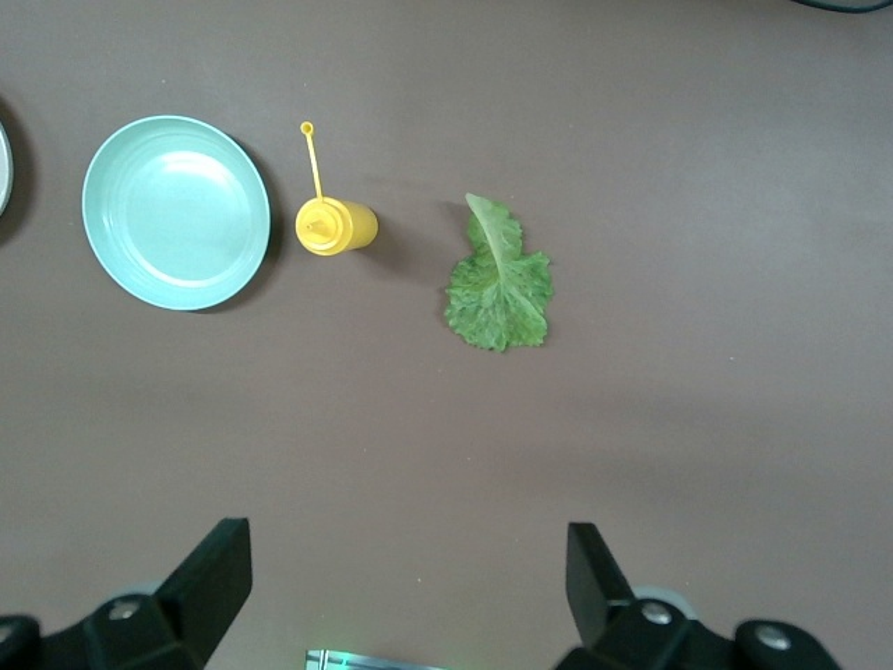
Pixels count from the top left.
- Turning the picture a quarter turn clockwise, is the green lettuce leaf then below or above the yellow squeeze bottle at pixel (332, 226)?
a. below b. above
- a. below
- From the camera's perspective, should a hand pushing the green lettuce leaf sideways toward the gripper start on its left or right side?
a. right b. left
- a. right
